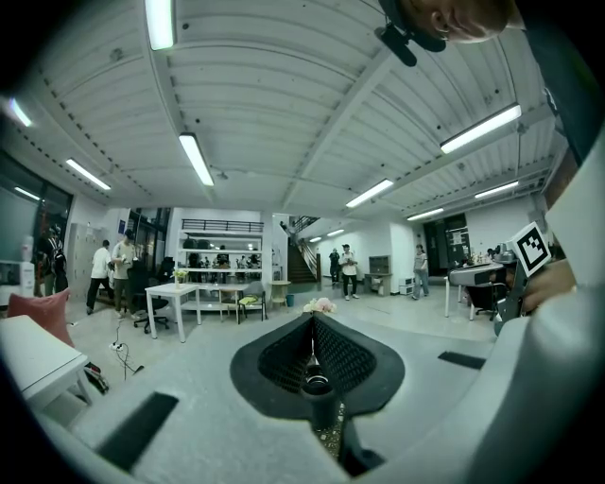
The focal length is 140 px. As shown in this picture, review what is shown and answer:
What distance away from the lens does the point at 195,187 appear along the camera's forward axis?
2.679 meters

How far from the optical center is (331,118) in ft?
4.548

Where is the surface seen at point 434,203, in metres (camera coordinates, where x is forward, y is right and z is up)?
(3.375, 3.814, 1.162)

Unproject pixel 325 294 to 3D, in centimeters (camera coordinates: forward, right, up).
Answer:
(399.5, 54.4, -151.4)

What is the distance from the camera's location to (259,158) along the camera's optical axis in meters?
2.114

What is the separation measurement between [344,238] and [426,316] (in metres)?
4.086

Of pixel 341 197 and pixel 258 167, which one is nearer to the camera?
pixel 258 167

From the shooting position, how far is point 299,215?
407.9cm

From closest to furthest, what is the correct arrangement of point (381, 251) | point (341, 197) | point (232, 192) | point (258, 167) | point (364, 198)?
point (258, 167) < point (364, 198) < point (232, 192) < point (341, 197) < point (381, 251)

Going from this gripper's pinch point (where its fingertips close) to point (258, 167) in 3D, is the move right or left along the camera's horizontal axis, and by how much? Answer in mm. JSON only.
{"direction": "left", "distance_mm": 887}

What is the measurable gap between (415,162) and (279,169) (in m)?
2.528

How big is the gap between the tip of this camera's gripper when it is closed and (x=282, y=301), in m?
3.301

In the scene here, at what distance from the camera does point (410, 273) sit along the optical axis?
14.120 ft

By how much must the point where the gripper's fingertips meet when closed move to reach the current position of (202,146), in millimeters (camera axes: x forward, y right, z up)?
(1513, -1568, 1501)

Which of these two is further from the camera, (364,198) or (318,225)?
(318,225)

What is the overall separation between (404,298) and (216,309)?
4.782m

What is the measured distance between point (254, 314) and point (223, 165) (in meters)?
3.006

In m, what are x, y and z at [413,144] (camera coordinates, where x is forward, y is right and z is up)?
(1.642, 1.643, 1.519)

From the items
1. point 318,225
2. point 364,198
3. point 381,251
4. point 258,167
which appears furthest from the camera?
point 318,225

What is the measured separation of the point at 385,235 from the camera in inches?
169.16

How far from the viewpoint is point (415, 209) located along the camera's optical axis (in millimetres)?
4022

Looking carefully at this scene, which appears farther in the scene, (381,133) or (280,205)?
(280,205)

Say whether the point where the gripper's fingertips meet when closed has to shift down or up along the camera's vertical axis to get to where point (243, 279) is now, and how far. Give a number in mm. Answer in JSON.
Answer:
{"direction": "down", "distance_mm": 1067}

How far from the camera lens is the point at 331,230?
5.689 m

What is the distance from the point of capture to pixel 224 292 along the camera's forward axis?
2.442m

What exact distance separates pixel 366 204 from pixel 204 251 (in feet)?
13.655

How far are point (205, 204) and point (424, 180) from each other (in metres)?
5.329
